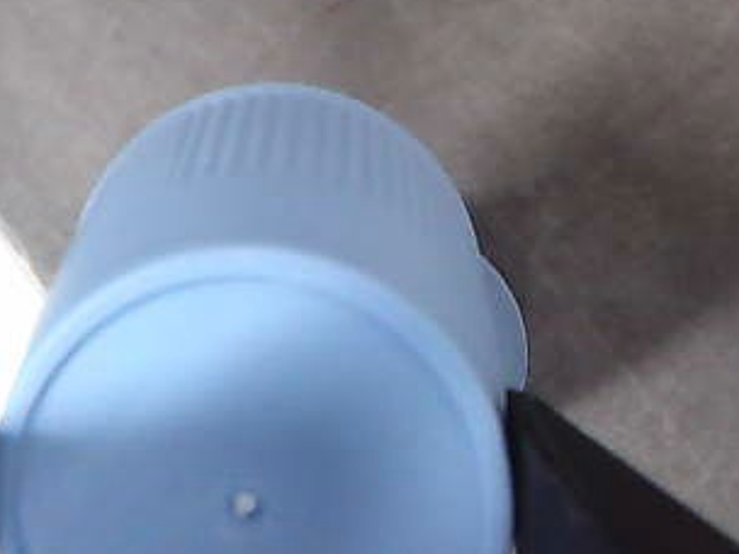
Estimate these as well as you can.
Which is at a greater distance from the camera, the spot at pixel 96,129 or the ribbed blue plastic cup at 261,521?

the spot at pixel 96,129

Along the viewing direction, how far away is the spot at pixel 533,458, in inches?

4.4 in

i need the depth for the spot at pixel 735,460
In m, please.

0.375 m

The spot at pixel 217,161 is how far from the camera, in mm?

137 mm

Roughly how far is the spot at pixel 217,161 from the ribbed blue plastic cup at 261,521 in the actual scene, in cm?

4.4 cm

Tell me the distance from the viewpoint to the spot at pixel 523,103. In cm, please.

37.6 cm

